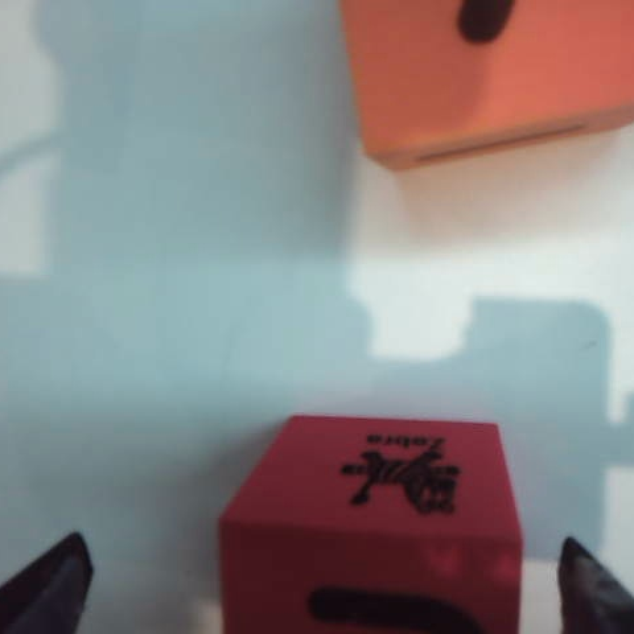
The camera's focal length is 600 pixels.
> Is the orange block at (x=571, y=66) located at the right of the gripper, in this picture?
yes
> In the tool frame, what's the up-or-down component of the offset to the orange block at (x=571, y=66) from the tool axis, in inches? Say it as you would aloud.
up: three inches
> Can you tell how far the orange block at (x=571, y=66) is from the camera, in inches? Say it as you would aloud.
three inches
